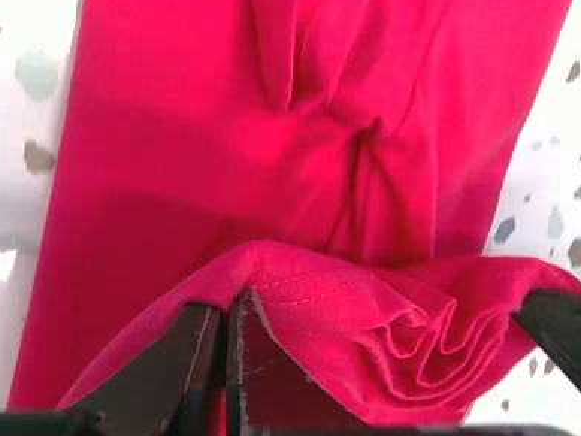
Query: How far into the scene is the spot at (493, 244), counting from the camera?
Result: Roughly 30.5 cm
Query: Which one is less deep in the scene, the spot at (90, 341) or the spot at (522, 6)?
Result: The spot at (90, 341)
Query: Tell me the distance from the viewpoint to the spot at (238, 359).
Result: Roughly 9.6 cm
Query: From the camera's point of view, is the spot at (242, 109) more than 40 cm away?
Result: No
